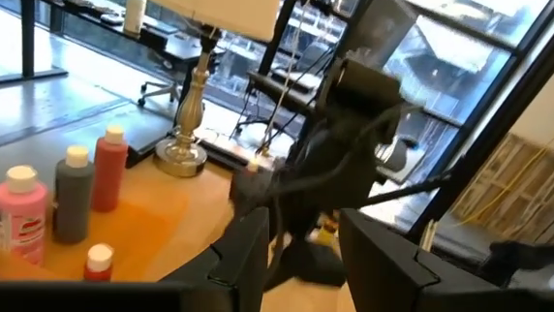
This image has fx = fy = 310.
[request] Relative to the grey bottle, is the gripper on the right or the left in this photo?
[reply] Right.
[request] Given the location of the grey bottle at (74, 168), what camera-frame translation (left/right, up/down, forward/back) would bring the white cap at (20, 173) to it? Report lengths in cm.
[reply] Right by 1.6 centimeters / up by 0.7 centimeters / forward by 7.3 centimeters.
